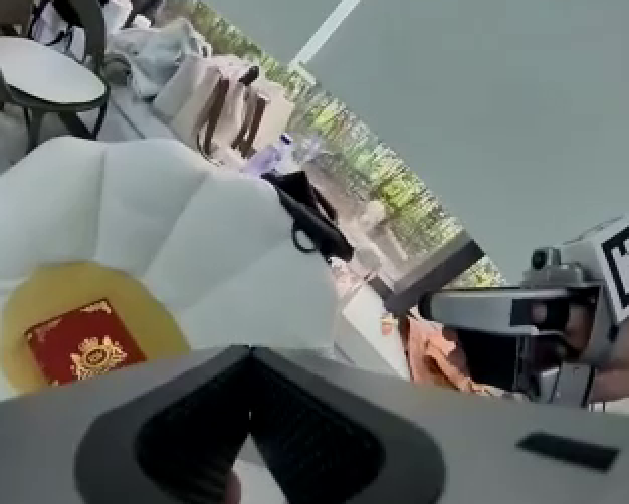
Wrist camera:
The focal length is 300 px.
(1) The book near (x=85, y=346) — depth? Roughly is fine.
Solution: 44 centimetres.
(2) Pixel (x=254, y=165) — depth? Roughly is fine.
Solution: 82 centimetres.
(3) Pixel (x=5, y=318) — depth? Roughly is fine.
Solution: 37 centimetres.
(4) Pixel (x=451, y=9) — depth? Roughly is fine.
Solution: 70 centimetres.
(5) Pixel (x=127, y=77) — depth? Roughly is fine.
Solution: 73 centimetres.
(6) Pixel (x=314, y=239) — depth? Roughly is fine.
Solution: 68 centimetres.
